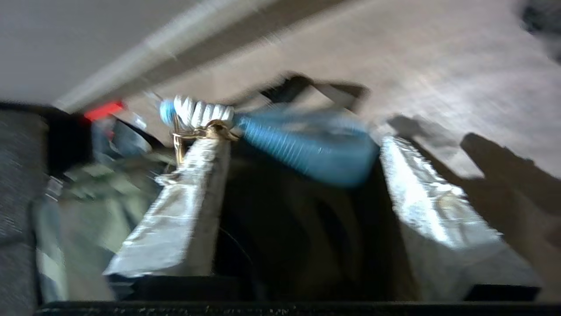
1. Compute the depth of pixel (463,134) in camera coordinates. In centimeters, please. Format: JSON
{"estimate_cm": 19.8}
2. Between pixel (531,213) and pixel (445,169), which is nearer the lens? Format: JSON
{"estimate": "pixel (531,213)"}
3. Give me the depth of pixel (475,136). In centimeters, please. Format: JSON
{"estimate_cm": 19.4}
